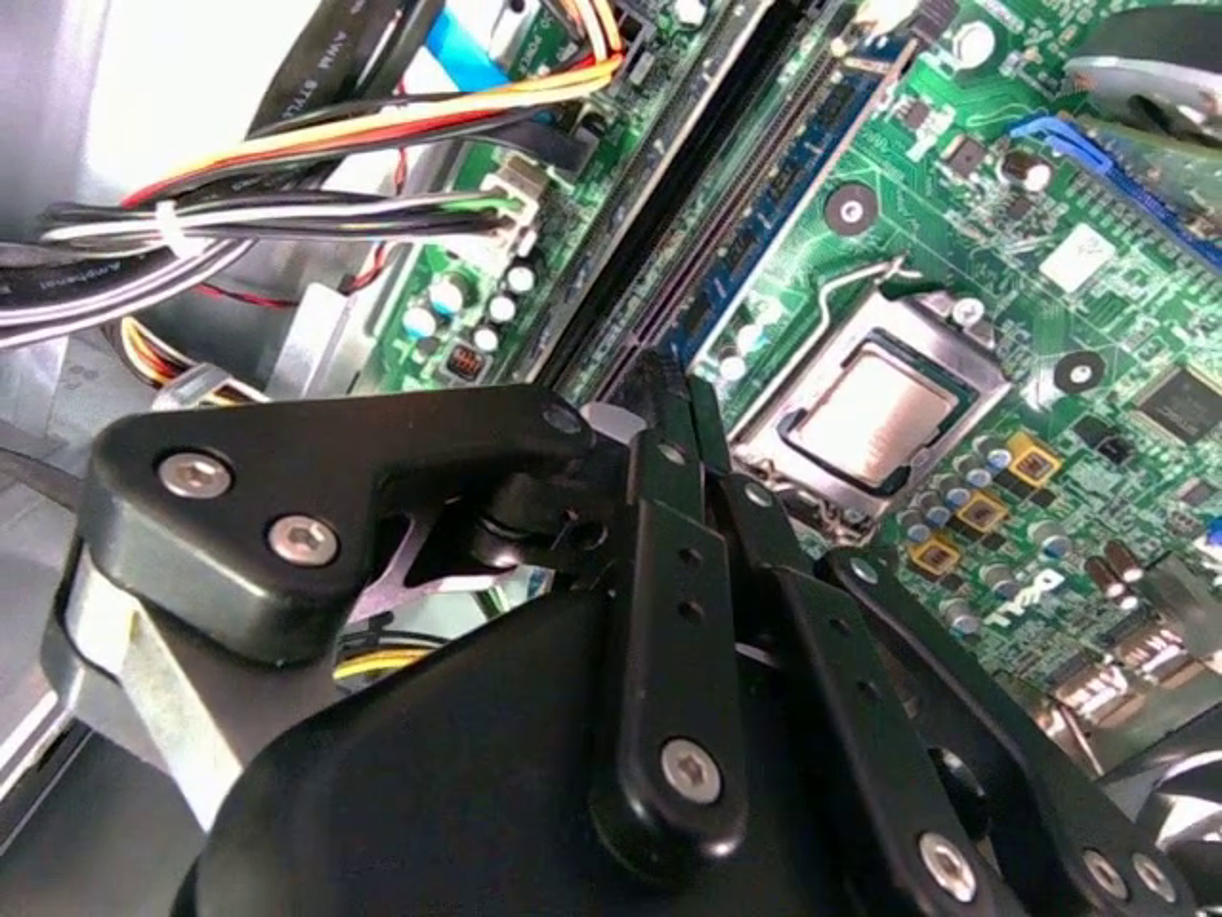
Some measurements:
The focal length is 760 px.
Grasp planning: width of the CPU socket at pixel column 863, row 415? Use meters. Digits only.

0.059

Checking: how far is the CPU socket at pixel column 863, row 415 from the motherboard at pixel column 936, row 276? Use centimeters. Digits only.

3.8

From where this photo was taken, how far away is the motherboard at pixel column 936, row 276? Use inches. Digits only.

7.1

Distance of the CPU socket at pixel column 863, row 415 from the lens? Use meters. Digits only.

0.194

